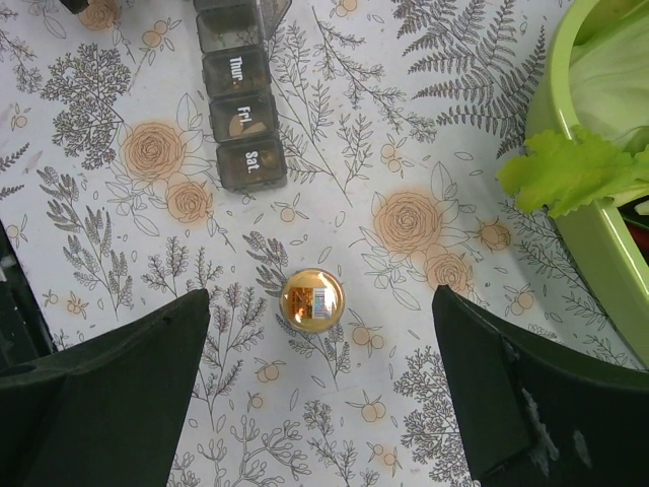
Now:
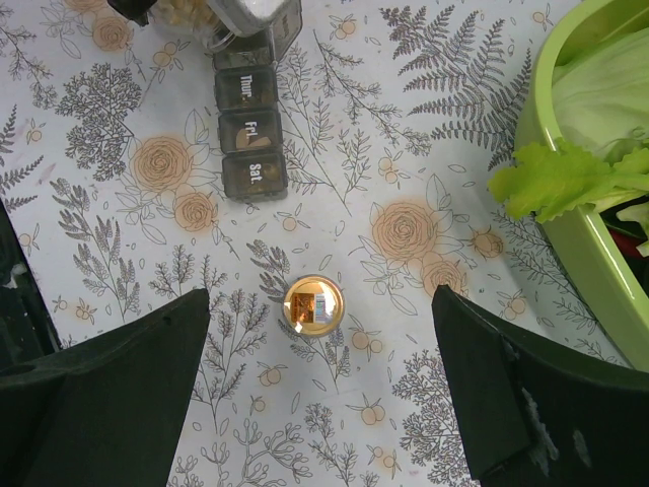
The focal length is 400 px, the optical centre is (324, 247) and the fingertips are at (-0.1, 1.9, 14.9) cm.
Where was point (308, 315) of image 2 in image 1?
[307, 310]
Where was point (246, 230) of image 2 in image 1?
[243, 221]
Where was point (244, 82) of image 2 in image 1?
[234, 65]
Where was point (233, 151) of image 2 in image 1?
[227, 139]
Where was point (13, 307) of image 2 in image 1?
[3, 301]
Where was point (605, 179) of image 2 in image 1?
[626, 171]
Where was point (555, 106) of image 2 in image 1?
[572, 89]
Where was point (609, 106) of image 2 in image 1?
[632, 90]
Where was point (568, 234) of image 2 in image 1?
[582, 229]
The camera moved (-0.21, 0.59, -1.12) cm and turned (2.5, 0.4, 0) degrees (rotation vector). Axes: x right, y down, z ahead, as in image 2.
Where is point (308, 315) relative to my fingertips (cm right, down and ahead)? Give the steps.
Match in image 1: (307, 310)
Lens distortion: small
With the camera's turn undone = (307, 310) rotated by (-2.5, -0.4, 0) degrees = (304, 328)
Parallax in y = 328 − 315 = 13 px
Pixels from centre = 328 − 247 = 81 px
Depth = (focal length × move down − pixels from centre × move ahead) / parallax = (400 × 0.59 − 81 × (-1.12)) / 13 = (236 − (-90.72)) / 13 = 326.72 / 13 = 25.1 cm
Right of the camera = (x − centre x) × depth / focal length = (308 − 324) × 25.1 / 400 = -1.0 cm
Down from the camera = (y − centre y) × depth / focal length = (315 − 247) × 25.1 / 400 = 4.3 cm
Offset = (right, down, depth) − fingertips = (-1.0, 4.3, 25.1) − (-0.1, 1.9, 14.9) = (-0.9, 2.4, 10.2) cm
Between the fingers? no
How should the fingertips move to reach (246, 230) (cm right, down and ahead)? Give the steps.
Match in image 1: (243, 221)
Lens distortion: small
With the camera's turn undone = (243, 221) rotated by (-2.5, -0.4, 0) degrees = (240, 238)
Parallax in y = 238 − 230 = 8 px, too small to triangulate
Depth by eye ≈ 26.6 cm
Right of the camera = (x − centre x) × depth / focal length = (246 − 324) × 26.6 / 400 = -5.2 cm
Down from the camera = (y − centre y) × depth / focal length = (230 − 247) × 26.6 / 400 = -1.1 cm
Offset = (right, down, depth) − fingertips = (-5.2, -1.1, 26.6) − (-0.1, 1.9, 14.9) = (-5.1, -3.0, 11.7) cm
Between the fingers? no
